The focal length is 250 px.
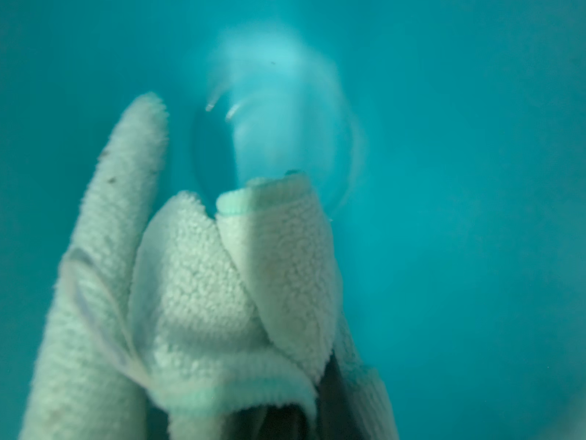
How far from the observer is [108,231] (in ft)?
0.261

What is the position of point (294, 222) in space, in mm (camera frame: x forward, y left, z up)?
(75, -1, -1)

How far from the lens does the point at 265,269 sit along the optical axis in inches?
2.91

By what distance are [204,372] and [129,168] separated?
2.62 inches

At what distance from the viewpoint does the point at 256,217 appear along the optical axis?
7.5 centimetres

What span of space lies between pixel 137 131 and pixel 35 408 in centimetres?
7.7

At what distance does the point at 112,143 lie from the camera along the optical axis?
89mm

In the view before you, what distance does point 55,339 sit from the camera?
0.227 ft

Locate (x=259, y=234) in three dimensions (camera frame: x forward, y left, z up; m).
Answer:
(0.075, 0.010, -0.004)

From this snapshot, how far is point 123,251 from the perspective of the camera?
0.261 feet

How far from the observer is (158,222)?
0.079 m

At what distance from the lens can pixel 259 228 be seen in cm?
7.5

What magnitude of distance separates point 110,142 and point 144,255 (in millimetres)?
41

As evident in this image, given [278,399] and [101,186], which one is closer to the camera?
[278,399]

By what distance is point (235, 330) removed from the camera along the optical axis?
70 mm

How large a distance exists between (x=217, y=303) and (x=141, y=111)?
68 mm

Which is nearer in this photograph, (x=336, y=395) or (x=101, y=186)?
(x=336, y=395)

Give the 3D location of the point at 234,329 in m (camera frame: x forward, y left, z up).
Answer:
(0.070, 0.016, -0.028)

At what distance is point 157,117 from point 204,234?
0.046m
